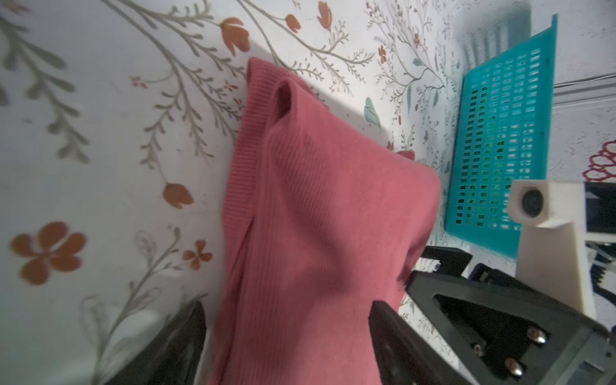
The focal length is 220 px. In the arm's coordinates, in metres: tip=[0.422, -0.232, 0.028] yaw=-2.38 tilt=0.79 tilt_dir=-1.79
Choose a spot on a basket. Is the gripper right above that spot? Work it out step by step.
Basket: pixel (505, 105)
Going straight down, the gripper lands at: (283, 311)
Error right in the picture ≈ 0.389 m
Error up in the picture ≈ 0.154 m
Picture right, in the arm's axes = (cos(yaw), sin(yaw)) = (cos(-2.38), sin(-2.38)) = (-0.724, -0.690)
Picture up, in the arm's axes = (-sin(yaw), cos(yaw)) = (0.690, -0.724)
Move = error right × picture right + error up × picture up = 0.389 × (-0.724, -0.690) + 0.154 × (0.690, -0.724) = (-0.175, -0.380) m
New position = tip + move = (0.422, -0.232) + (-0.175, -0.380) = (0.247, -0.612) m
Distance to move = √((-0.175)² + (-0.380)²) = 0.418 m
Lined up (within 0.02 m)? 0.418 ≥ 0.02, so no
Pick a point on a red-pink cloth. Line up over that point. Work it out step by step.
Red-pink cloth: pixel (330, 214)
Going straight down, the gripper lands at: (283, 311)
Error right in the picture ≈ 0.024 m
Error up in the picture ≈ 0.039 m
Picture right, in the arm's axes = (cos(yaw), sin(yaw)) = (cos(-2.38), sin(-2.38)) = (-0.724, -0.690)
Picture up, in the arm's axes = (-sin(yaw), cos(yaw)) = (0.690, -0.724)
Move = error right × picture right + error up × picture up = 0.024 × (-0.724, -0.690) + 0.039 × (0.690, -0.724) = (0.010, -0.045) m
New position = tip + move = (0.422, -0.232) + (0.010, -0.045) = (0.432, -0.277) m
Distance to move = √(0.010² + (-0.045)²) = 0.046 m
Lined up before moving (within 0.02 m)? 0.046 ≥ 0.02, so no
